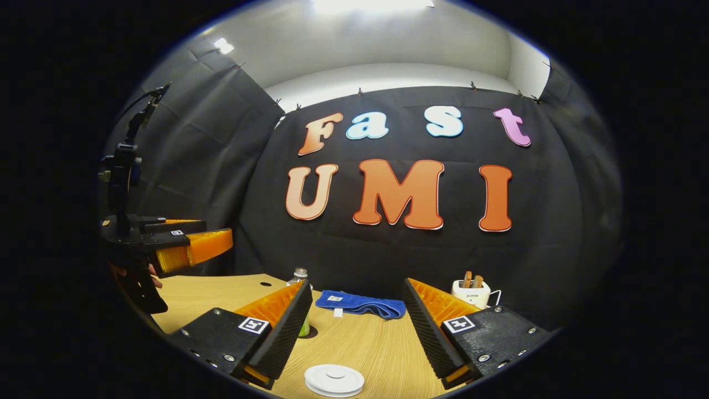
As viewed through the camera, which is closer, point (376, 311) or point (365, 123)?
point (376, 311)

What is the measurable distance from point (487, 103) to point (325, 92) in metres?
1.142

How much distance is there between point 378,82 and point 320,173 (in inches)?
35.97

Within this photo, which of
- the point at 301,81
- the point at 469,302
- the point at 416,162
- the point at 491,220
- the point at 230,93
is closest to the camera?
the point at 469,302

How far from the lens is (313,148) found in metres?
0.881

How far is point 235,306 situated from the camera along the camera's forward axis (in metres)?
0.367

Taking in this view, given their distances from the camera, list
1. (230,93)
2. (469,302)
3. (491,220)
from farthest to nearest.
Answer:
(230,93)
(491,220)
(469,302)

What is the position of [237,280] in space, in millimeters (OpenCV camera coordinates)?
(-541, 393, 591)

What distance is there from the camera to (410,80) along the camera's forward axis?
93.7 cm

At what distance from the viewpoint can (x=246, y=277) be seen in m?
0.674

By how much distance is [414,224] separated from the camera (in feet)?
2.026

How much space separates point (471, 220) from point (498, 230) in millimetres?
119

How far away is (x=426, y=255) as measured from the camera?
1.917 ft

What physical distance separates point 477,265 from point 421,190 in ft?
1.287

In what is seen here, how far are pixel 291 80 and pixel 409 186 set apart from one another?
72.84 inches

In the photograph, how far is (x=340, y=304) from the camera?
559mm

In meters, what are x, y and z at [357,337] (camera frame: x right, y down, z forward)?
(0.002, 0.407, 0.344)

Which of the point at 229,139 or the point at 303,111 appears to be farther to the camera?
the point at 303,111

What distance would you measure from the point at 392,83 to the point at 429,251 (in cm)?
122.4

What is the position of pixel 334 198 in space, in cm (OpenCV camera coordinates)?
(-9.5, -3.0, 75.6)

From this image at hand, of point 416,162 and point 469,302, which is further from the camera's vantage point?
point 416,162

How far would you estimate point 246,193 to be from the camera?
3.206ft

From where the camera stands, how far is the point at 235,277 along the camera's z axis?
62.7cm
